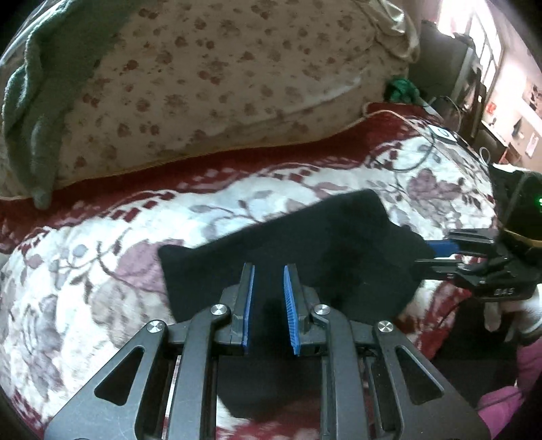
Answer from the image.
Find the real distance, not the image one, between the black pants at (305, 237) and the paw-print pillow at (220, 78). My estimate is 15.0 in.
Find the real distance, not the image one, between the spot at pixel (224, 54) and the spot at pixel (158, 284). My estimate is 18.2 in.
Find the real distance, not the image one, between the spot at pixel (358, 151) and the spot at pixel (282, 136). My estimate is 7.9 in.
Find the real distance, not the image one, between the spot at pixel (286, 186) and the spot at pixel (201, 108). My estimate is 9.3 in.
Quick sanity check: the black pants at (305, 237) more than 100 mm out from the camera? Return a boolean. True
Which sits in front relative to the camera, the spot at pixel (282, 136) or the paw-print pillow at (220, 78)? The closer one is the paw-print pillow at (220, 78).
